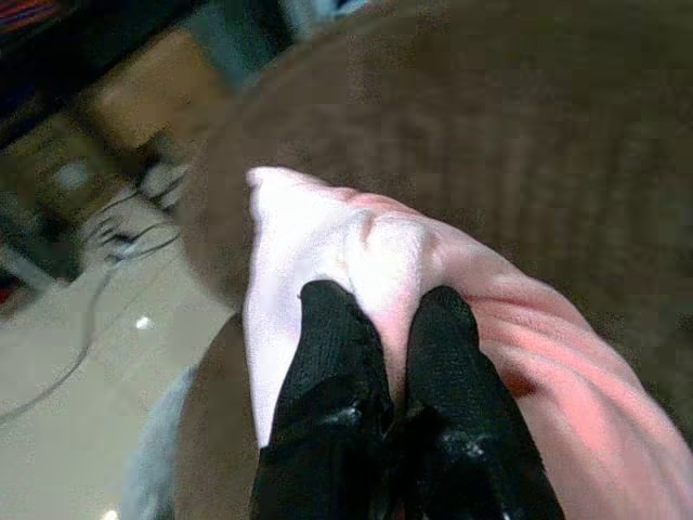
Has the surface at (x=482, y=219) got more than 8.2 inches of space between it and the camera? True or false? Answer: True
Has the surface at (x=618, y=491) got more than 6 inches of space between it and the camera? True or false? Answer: False
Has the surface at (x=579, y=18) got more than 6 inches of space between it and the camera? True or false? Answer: True
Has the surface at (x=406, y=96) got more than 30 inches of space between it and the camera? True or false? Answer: False
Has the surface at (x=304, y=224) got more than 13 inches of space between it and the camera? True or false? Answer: False
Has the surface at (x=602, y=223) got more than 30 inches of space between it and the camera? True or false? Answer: False
